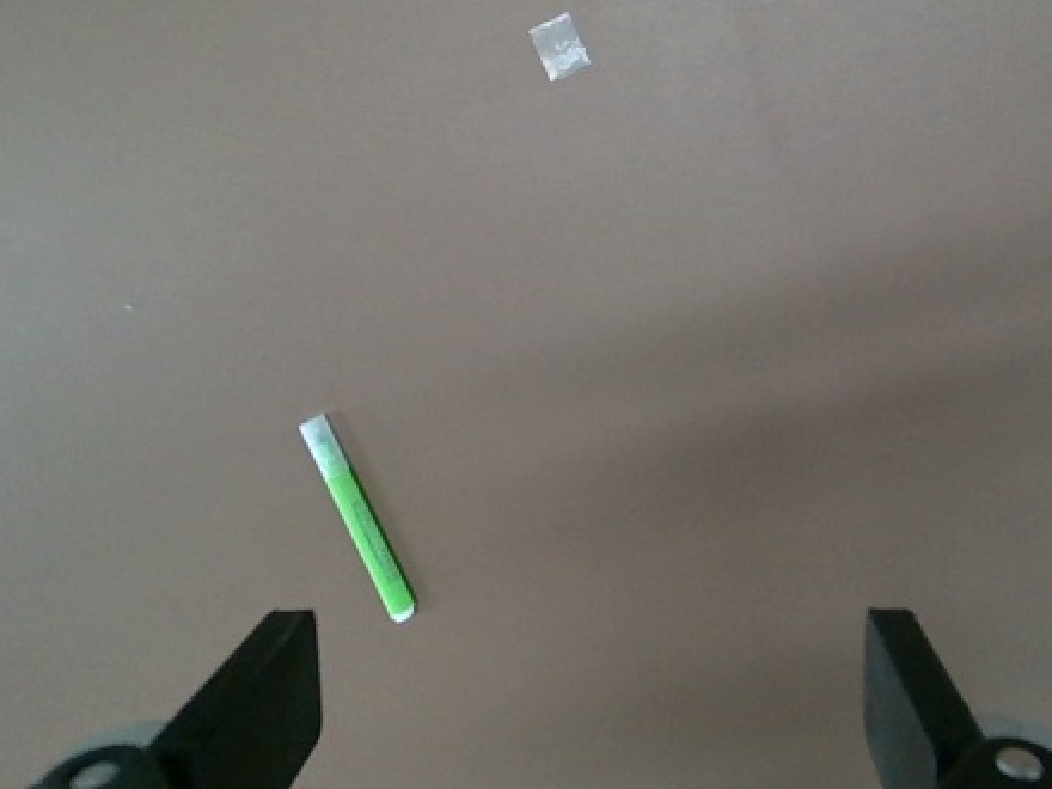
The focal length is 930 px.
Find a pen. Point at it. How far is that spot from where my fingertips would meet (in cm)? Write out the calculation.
Where the fingertips would meet: pixel (594, 630), depth ≈ 16.4 cm
Pen: pixel (359, 520), depth ≈ 54.3 cm
Ahead = object depth - fingertip depth = 54.3 - 16.4 = 37.9 cm
Right of the fingertips ≈ -16.2 cm
Down from the fingertips ≈ 7.8 cm
Straight-line distance = √(ahead² + right² + down²) = √(37.9² + (-16.2)² + 7.8²) = 41.9 cm
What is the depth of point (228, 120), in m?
0.522
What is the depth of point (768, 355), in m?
0.502
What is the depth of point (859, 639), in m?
0.521
